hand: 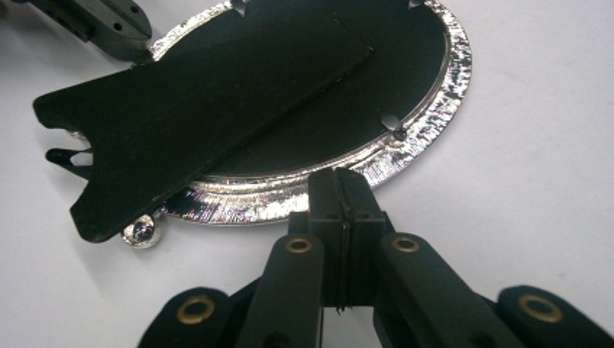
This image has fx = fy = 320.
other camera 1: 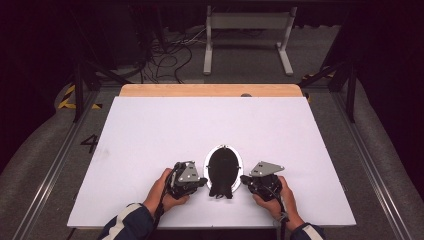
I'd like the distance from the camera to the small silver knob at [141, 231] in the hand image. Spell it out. Ten centimetres.
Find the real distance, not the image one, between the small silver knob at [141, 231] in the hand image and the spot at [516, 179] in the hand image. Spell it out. Fourteen centimetres.
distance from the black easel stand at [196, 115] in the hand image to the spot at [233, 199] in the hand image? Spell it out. Three centimetres.
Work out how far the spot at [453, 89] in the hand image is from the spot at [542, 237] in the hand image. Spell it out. Six centimetres.
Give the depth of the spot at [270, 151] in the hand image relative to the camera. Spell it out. Ten centimetres.
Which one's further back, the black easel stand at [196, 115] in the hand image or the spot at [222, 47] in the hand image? The spot at [222, 47] in the hand image.
